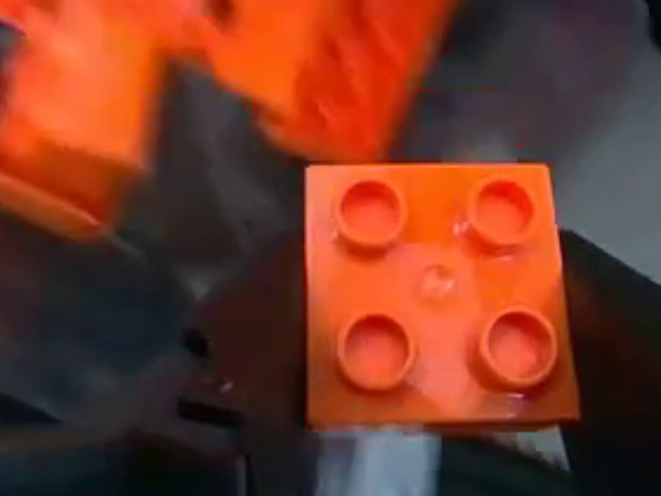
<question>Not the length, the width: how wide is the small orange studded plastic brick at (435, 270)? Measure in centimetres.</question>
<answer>2.9 cm</answer>
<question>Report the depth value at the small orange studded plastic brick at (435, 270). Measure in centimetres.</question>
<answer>8.8 cm</answer>
